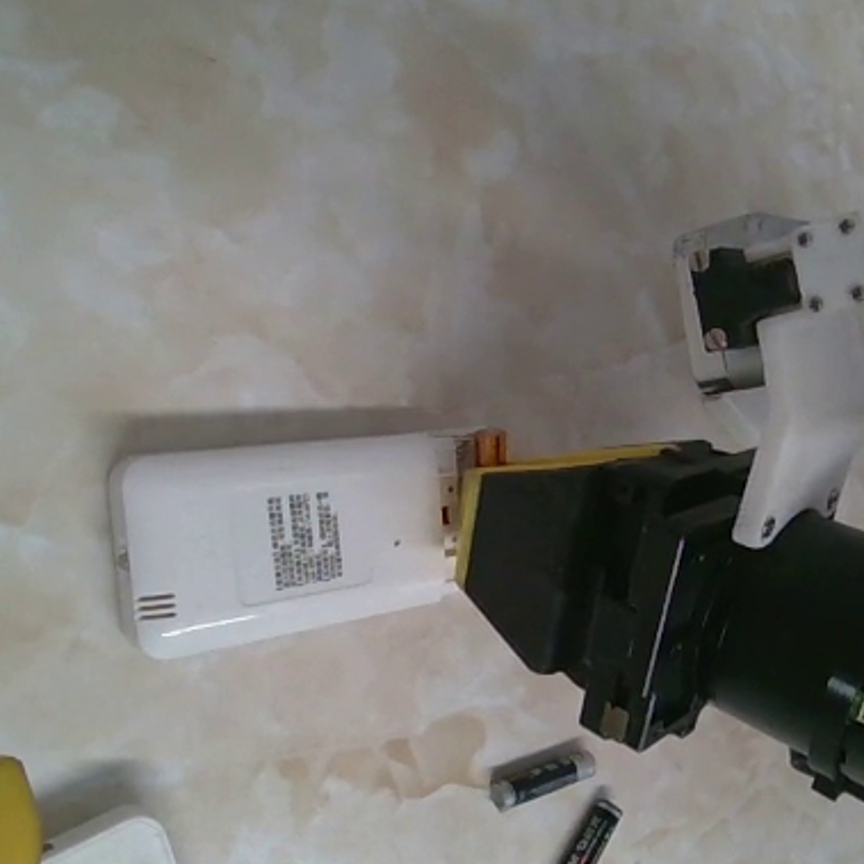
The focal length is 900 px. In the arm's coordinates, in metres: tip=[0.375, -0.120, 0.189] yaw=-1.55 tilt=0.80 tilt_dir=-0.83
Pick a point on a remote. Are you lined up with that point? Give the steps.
Remote: pixel (286, 548)
Where the gripper would land if lowered vertically: (72, 629)
Offset right in the picture ≈ 0.050 m
Offset up in the picture ≈ 0.021 m
Picture right, in the arm's axes = (cos(yaw), sin(yaw)) = (cos(-1.55), sin(-1.55)) = (0.021, -1.000)
Picture up, in the arm's axes = (-sin(yaw), cos(yaw)) = (1.000, 0.021)
Move = offset right × picture right + offset up × picture up = 0.050 × (0.021, -1.000) + 0.021 × (1.000, 0.021) = (0.022, -0.050) m
Goal = tip + move = (0.375, -0.120) + (0.022, -0.050) = (0.397, -0.170) m
Distance to move = √(0.022² + (-0.050)²) = 0.055 m
Lined up (within 0.02 m)? 0.055 ≥ 0.02, so no
